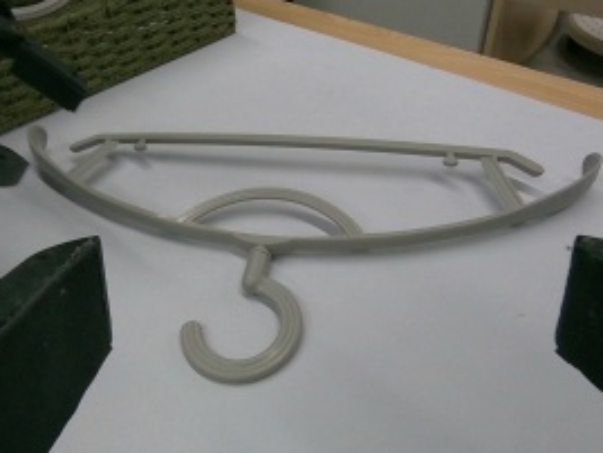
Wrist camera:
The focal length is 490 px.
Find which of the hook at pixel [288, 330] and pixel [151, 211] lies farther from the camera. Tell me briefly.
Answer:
Pixel [151, 211] is further.
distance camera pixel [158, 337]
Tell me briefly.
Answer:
Close to 10.2 in.
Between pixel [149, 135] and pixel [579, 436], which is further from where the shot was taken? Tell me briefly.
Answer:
Pixel [149, 135] is the farther one.
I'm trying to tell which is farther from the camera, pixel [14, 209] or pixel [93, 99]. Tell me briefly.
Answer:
Pixel [93, 99] is further.
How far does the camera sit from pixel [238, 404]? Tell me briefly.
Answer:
Roughly 9.1 in.
